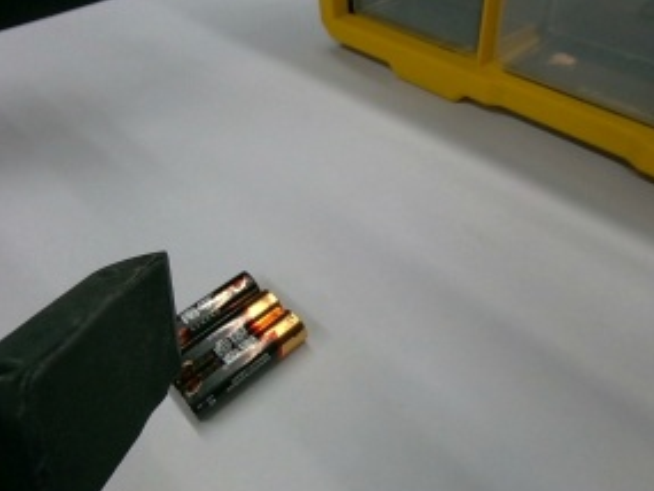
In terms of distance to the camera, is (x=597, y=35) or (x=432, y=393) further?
(x=597, y=35)

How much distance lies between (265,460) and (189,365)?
44 mm

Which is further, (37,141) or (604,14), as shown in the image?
(37,141)

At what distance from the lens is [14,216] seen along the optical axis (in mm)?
268

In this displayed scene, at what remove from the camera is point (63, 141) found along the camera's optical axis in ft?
1.036

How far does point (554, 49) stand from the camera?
25.0 centimetres

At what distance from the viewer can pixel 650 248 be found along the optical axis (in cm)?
20.9

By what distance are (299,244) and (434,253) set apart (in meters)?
0.062

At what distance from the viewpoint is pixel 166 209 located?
26.0 cm

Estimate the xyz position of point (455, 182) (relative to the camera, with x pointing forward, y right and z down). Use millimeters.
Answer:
(253, 67, -33)

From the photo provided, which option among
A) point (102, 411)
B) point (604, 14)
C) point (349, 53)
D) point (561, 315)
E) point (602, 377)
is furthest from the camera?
point (349, 53)

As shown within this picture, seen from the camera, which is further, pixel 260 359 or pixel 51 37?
pixel 51 37

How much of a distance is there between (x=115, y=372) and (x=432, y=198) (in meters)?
0.195

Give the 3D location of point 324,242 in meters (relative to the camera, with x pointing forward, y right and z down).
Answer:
(0.233, 0.000, -0.002)

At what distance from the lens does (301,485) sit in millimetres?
160

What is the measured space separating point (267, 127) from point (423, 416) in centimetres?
20.1

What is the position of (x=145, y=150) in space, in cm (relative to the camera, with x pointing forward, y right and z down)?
(30.1, -10.5, -5.6)

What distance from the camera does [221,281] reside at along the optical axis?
0.222 meters

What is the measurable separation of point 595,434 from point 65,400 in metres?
0.158

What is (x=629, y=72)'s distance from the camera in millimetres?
226

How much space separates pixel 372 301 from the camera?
0.206m

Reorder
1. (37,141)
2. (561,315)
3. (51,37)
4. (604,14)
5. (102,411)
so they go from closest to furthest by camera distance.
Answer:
(102,411) < (561,315) < (604,14) < (37,141) < (51,37)

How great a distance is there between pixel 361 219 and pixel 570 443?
0.131m
